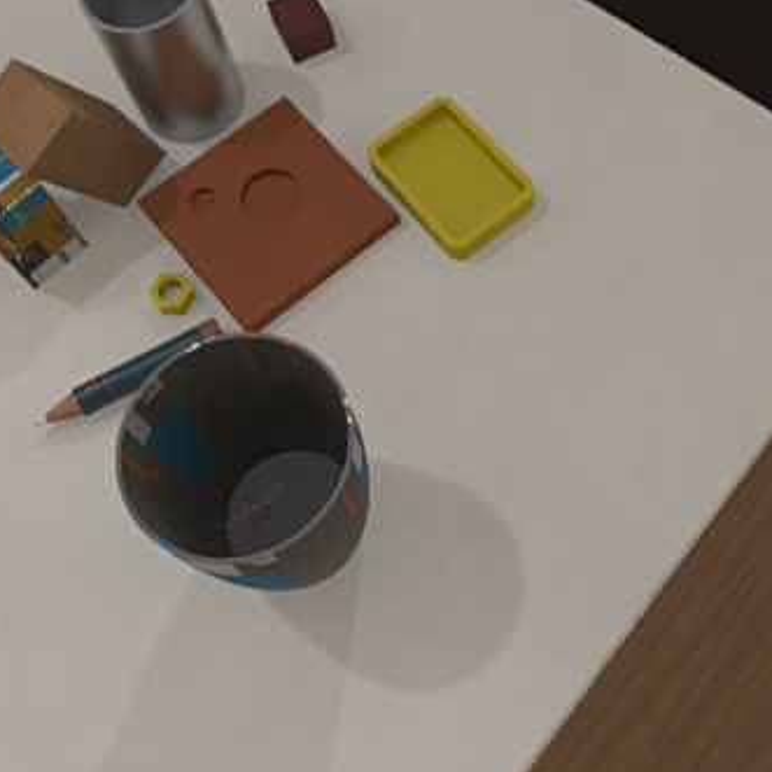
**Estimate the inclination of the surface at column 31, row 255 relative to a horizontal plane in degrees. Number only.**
90

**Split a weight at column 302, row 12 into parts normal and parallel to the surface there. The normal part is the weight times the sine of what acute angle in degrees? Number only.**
90

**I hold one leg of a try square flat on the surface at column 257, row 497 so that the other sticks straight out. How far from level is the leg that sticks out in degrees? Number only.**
90

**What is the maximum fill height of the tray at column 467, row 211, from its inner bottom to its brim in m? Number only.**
0.011

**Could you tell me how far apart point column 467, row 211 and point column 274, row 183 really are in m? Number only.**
0.106

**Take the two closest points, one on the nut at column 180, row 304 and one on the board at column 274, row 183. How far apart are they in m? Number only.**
0.005

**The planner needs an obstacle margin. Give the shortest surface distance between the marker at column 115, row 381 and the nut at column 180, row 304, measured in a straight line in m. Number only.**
0.014

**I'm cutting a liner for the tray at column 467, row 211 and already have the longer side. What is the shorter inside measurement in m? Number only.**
0.047

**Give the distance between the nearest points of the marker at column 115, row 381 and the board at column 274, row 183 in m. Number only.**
0.008

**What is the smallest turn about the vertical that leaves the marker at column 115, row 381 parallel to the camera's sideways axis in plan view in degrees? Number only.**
27

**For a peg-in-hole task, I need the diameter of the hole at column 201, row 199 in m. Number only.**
0.015

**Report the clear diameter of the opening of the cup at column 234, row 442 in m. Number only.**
0.086

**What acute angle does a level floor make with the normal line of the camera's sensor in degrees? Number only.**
69

